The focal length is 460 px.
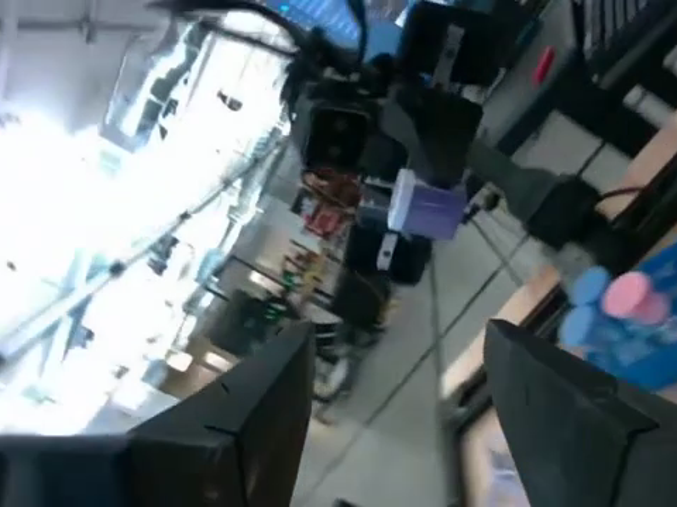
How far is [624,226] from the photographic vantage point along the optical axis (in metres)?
0.562

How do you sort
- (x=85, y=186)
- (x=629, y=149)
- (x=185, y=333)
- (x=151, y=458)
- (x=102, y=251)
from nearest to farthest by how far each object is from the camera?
(x=151, y=458)
(x=629, y=149)
(x=85, y=186)
(x=102, y=251)
(x=185, y=333)

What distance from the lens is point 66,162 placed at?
3.581m

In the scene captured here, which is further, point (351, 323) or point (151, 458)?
point (351, 323)

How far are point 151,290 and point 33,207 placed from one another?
4.781 feet

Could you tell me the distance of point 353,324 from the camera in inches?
175.56

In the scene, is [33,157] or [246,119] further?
[246,119]

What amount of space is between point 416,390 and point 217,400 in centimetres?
310.3

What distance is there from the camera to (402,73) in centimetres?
28.3

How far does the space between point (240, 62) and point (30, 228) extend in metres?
2.403

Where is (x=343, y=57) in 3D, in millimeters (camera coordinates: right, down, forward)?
(4, -148, 345)

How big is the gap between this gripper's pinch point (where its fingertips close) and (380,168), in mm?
211

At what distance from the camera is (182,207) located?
4861 mm

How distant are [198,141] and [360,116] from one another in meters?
4.720

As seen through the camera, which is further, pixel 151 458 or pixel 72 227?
pixel 72 227

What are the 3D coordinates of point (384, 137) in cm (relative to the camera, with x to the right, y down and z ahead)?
(3.1, -7.6, 30.0)

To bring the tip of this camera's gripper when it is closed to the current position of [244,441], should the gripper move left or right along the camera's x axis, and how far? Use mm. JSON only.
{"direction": "left", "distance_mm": 27}

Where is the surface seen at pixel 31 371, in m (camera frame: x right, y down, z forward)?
(-2.775, 1.069, 4.235)

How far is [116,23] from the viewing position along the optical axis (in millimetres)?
3390

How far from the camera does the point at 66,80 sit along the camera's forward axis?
3.233 m

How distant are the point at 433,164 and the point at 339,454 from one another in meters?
3.895

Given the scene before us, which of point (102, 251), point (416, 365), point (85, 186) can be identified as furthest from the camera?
point (102, 251)

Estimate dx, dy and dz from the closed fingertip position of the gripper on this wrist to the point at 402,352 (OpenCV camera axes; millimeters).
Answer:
(499, 771, 3499)

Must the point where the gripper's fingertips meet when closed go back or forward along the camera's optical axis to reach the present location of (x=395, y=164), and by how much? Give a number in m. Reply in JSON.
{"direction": "forward", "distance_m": 0.191}

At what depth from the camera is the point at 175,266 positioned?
4.778m

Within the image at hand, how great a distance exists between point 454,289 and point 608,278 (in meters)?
2.912

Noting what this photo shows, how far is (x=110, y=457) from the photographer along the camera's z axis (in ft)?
0.114
